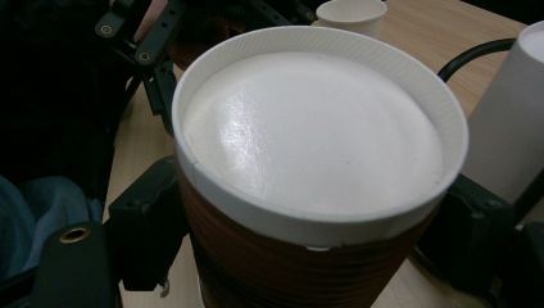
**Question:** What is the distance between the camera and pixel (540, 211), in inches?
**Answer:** 5.2 inches

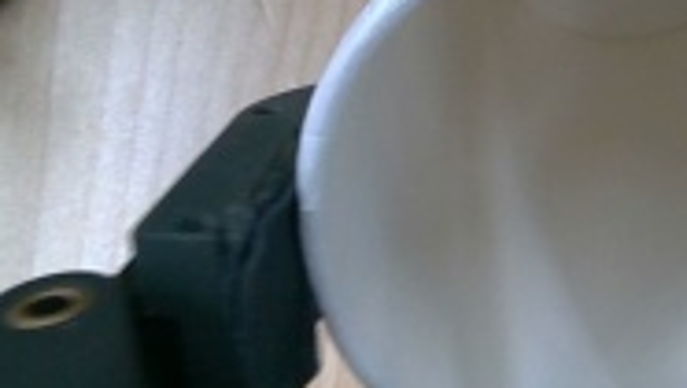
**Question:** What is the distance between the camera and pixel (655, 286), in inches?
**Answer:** 3.7 inches

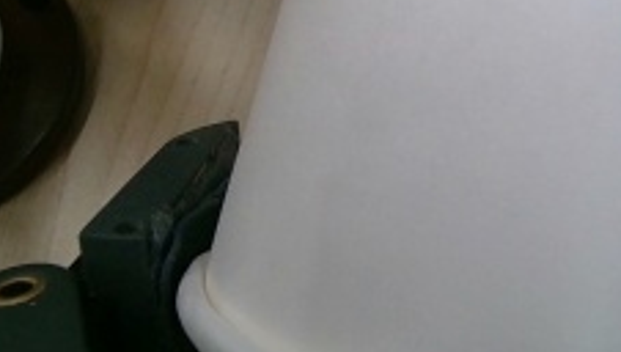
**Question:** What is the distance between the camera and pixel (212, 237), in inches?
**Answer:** 2.8 inches

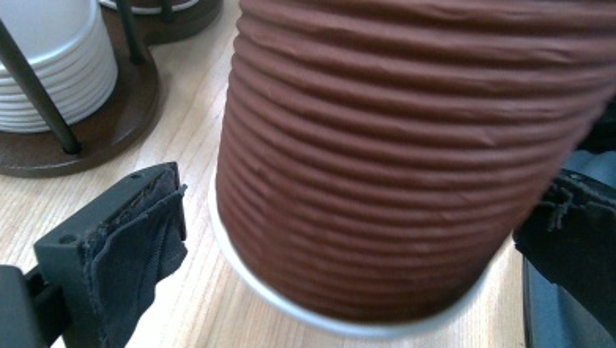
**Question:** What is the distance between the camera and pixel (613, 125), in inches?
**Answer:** 10.6 inches

